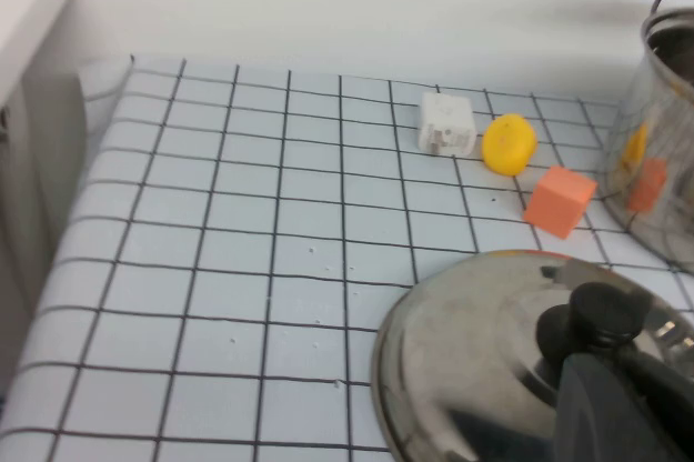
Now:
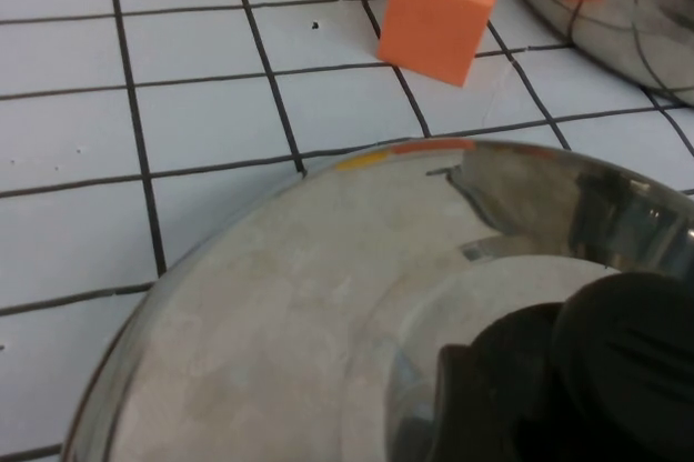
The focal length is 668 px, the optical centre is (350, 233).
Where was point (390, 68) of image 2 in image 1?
[528, 225]
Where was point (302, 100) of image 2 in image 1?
[483, 230]
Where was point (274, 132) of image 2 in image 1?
[468, 241]
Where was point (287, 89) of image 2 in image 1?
[476, 224]
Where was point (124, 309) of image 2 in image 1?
[402, 291]
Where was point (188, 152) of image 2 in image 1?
[429, 241]
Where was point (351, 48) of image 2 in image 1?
[510, 212]
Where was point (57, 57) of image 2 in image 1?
[375, 193]
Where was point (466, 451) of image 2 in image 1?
on the gripper
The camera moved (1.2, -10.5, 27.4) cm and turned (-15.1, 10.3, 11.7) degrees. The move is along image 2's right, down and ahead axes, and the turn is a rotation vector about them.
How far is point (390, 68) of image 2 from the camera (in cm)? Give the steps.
Match in image 1: (528, 225)
Lens distortion: small
Without the rotation = (528, 225) rotated by (15.1, -10.3, -11.7) degrees = (386, 23)
Parallax in y = 23 - 68 = -45 px
Pixels from centre = 23 - 233 = -210 px
Depth = (focal length * move down - pixels from centre * move ahead) / parallax = (668 * (-10.5) - (-210) * 27.4) / (-45) = (-7014 - (-5754)) / (-45) = -1260 / (-45) = 28.0 cm
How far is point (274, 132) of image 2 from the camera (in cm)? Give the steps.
Match in image 1: (468, 241)
Lens distortion: small
Without the rotation = (468, 241) rotated by (15.1, -10.3, -11.7) degrees = (330, 51)
Parallax in y = 51 - 132 = -81 px
Pixels from centre = 51 - 233 = -182 px
Depth = (focal length * move down - pixels from centre * move ahead) / parallax = (668 * (-10.5) - (-182) * 27.4) / (-81) = (-7014 - (-4986.8)) / (-81) = -2027.2 / (-81) = 25.0 cm
